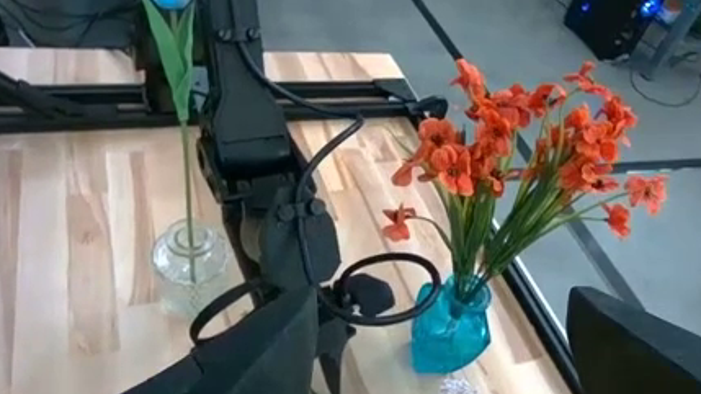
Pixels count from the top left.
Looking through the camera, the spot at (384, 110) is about 34 in away.
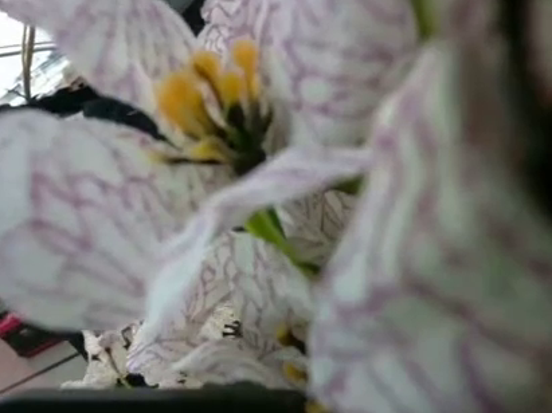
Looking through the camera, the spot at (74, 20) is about 3 in away.
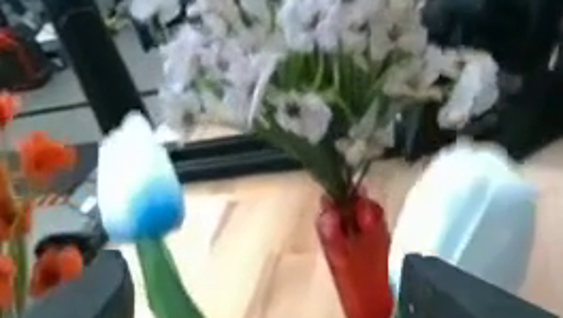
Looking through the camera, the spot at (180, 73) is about 18 in away.
